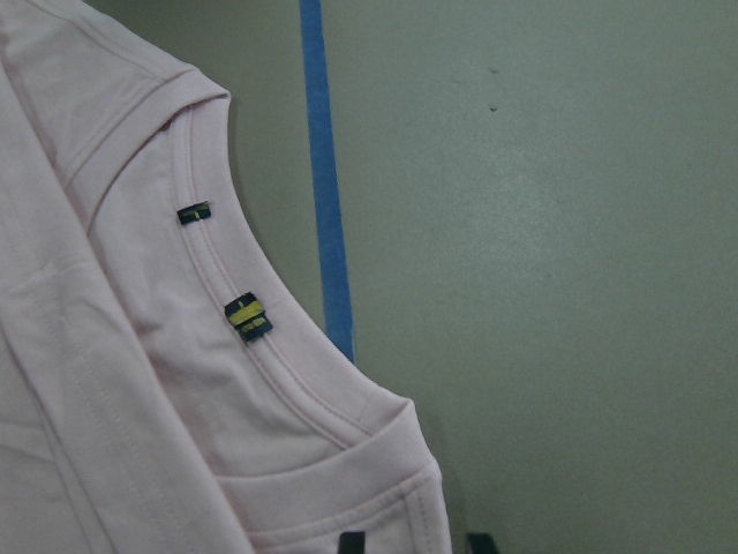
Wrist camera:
<question>Camera distance of the spot at pixel (682, 427)? Round it. Answer in a sentence.</question>
<answer>The spot at pixel (682, 427) sits about 0.17 metres away.</answer>
<question>How much distance separates the camera from the spot at pixel (195, 339)? Round it. Tell me briefly.</question>
<answer>Depth: 0.19 metres.</answer>
<question>What's the length of the vector from the spot at pixel (195, 339) to the spot at pixel (307, 132)? Round it. Tell me briefly.</question>
<answer>About 0.10 metres, straight-line.</answer>
<question>What is the distance between the spot at pixel (682, 427) and the spot at pixel (620, 326), measured point to point? Round it. Answer in a sentence.</question>
<answer>I get 0.04 metres.</answer>
<question>Distance of the spot at pixel (405, 502) from the lens? Round it. Tell me briefly.</question>
<answer>About 0.17 metres.</answer>
<question>Can you tell if the spot at pixel (307, 132) is more than 0.4 metres away from the camera? Write 1 for yes and 0 for no.</question>
<answer>0</answer>
<question>dist the spot at pixel (73, 493) to the spot at pixel (405, 502)? Round it. Answer in a sentence.</question>
<answer>It comes to 0.11 metres.</answer>
<question>What's the range from the camera to the spot at pixel (620, 326)? Round it. Tell me briefly.</question>
<answer>0.19 metres or so.</answer>
